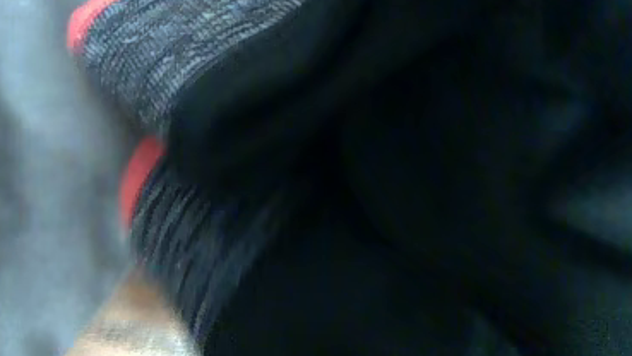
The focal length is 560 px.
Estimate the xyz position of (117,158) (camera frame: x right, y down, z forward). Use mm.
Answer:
(-49, -5, 132)

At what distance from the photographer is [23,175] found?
0.122 meters

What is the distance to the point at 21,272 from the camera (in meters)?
0.122

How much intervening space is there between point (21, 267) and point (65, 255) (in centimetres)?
1.1

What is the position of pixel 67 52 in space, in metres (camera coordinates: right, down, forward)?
(-0.057, -0.029, 0.124)

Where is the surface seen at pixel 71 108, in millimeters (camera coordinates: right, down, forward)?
(-58, -16, 126)

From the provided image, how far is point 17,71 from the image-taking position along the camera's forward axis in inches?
4.71

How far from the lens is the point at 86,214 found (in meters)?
0.131

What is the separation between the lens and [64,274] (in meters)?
0.129

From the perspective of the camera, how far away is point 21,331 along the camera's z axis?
123mm

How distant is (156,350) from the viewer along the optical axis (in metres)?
0.146

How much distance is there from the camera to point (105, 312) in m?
0.145

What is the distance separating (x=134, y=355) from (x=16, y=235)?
47 millimetres

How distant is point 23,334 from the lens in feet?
0.405
